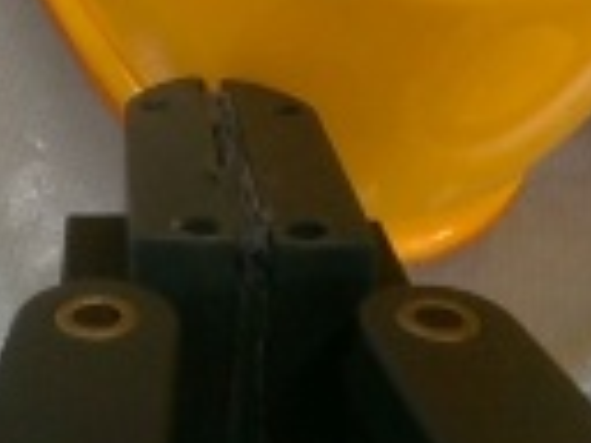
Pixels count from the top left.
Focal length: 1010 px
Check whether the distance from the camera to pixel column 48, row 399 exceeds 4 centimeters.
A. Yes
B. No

A

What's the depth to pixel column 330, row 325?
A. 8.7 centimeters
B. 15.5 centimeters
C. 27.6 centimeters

A

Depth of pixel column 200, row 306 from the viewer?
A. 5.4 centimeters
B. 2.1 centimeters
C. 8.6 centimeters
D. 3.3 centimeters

C

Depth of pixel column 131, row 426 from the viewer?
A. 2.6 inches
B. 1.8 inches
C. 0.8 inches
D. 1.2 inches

A

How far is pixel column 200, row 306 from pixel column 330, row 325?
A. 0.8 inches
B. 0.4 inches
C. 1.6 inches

B

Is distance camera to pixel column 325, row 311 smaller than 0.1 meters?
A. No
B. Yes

B

